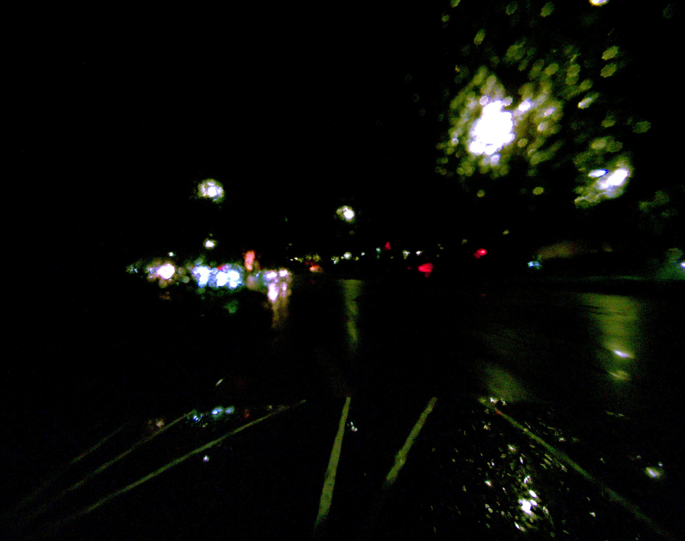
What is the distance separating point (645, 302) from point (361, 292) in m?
10.7

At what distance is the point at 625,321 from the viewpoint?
6.17 m

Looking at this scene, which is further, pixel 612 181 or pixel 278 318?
pixel 612 181

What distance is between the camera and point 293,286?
63.8 ft

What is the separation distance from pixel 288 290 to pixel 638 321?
15664 mm

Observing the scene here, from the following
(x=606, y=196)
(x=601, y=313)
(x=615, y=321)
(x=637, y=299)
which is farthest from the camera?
(x=606, y=196)

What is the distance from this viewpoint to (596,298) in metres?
9.15

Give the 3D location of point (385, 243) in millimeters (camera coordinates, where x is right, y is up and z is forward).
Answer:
(3673, 2254, 21729)

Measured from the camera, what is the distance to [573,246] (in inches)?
2743

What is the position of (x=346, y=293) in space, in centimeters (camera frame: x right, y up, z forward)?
(20, -130, 1468)

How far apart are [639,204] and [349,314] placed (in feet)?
277

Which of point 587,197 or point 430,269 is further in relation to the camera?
point 587,197

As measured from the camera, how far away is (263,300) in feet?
42.4

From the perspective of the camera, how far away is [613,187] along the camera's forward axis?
5512 cm

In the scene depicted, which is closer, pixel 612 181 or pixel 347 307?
pixel 347 307

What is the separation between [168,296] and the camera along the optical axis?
47.4ft

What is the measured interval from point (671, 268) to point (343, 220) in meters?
42.9

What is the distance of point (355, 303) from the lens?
11.0 m

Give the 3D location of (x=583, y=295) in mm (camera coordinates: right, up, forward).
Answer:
(9791, -999, 10148)

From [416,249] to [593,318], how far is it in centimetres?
1713

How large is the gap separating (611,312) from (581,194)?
75819 mm

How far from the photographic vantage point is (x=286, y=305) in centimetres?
1125

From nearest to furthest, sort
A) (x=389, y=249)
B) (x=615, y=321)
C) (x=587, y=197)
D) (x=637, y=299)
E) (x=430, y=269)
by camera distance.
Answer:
(x=615, y=321)
(x=637, y=299)
(x=389, y=249)
(x=430, y=269)
(x=587, y=197)
